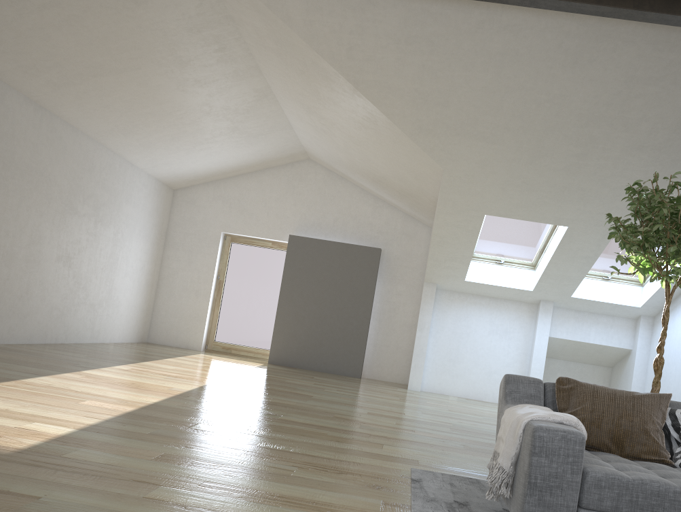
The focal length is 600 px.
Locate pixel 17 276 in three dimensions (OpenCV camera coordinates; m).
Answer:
(-3.73, 0.25, 7.29)

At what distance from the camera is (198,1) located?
6.01 metres

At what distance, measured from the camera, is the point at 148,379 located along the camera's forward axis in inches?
236

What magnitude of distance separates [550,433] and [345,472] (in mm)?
1428

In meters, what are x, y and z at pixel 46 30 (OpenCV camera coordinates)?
(-2.72, -2.08, 6.02)

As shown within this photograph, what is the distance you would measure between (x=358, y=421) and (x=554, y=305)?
529 centimetres

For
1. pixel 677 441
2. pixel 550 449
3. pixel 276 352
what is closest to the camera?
pixel 550 449

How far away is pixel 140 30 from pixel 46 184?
247 centimetres

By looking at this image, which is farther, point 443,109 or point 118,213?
point 118,213

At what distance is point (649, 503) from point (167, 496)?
6.17 ft

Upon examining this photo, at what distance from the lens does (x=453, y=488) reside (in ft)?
10.5

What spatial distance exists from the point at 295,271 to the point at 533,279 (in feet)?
13.1

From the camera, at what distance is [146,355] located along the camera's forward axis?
836cm

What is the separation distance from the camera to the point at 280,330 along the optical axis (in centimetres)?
1035

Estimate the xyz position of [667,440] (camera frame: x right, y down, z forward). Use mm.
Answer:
(1593, 897, 2776)

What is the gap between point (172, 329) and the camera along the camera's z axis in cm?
1089

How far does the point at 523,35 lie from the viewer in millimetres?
5203

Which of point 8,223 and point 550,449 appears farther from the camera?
point 8,223

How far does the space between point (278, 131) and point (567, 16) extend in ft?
17.5

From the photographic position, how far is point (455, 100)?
6.01m

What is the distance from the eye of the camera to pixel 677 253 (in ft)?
10.6

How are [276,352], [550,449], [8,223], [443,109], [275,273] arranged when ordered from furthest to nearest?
1. [275,273]
2. [276,352]
3. [8,223]
4. [443,109]
5. [550,449]

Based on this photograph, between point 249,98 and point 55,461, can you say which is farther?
point 249,98
